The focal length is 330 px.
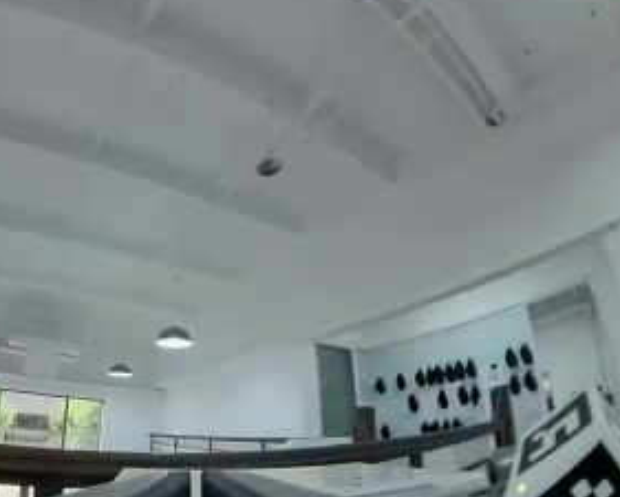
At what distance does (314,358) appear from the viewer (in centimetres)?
471.1

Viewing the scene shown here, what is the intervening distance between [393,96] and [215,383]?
5.233 m

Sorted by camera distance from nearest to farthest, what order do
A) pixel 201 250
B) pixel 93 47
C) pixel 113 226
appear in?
pixel 93 47, pixel 113 226, pixel 201 250

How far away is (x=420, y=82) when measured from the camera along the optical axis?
297.3 cm

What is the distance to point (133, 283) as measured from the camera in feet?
16.509

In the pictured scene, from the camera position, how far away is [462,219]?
145.65 inches

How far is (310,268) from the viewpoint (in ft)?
15.764

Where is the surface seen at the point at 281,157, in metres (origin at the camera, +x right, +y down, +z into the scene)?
(-0.274, -0.959, 3.585)

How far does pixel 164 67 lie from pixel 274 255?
3.307 metres

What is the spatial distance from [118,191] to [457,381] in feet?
16.844

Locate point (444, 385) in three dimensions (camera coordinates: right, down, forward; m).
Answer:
(2.017, 1.867, 4.713)

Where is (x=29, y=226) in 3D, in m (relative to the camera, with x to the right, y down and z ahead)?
(-3.516, -0.423, 3.312)

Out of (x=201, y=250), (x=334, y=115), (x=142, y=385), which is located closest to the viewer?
(x=334, y=115)

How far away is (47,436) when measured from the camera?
13.911ft

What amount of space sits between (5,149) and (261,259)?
3.851 metres

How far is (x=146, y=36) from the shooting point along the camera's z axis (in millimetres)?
2091

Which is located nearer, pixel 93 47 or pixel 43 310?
pixel 93 47

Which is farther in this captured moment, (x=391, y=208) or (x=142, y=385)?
(x=142, y=385)

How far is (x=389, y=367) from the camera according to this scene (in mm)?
5420

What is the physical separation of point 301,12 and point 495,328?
14.178 feet

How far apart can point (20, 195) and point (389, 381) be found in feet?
19.682

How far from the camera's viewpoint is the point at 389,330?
523.9 centimetres

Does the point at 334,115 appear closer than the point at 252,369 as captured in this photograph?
Yes
